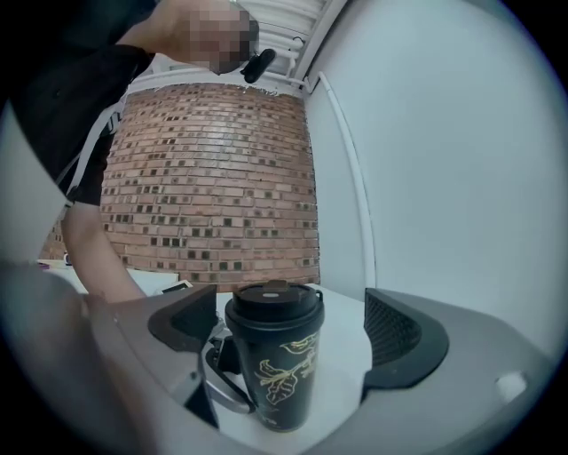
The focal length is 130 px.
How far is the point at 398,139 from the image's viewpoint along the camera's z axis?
354 mm

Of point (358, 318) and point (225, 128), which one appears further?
point (225, 128)

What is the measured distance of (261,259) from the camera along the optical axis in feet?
2.442

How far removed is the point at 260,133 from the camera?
87.5cm

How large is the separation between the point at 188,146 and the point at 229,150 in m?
0.286

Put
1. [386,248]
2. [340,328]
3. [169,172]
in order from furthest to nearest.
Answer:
[169,172]
[386,248]
[340,328]

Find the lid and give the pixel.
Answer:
(273, 306)

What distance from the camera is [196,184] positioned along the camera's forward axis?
2.262ft

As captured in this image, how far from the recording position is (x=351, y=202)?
0.609 meters

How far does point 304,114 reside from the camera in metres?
1.061

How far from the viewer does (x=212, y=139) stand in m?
0.756

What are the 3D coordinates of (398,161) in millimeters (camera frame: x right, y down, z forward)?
(398, -226, 372)

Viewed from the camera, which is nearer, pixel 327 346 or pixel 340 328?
pixel 327 346

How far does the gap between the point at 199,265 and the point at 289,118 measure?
1.292 meters

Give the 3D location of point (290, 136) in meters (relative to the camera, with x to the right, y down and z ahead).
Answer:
(0.032, -0.696, 0.953)

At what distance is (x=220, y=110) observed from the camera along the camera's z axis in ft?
2.648

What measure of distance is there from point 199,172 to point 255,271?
67.7cm

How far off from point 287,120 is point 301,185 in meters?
0.626
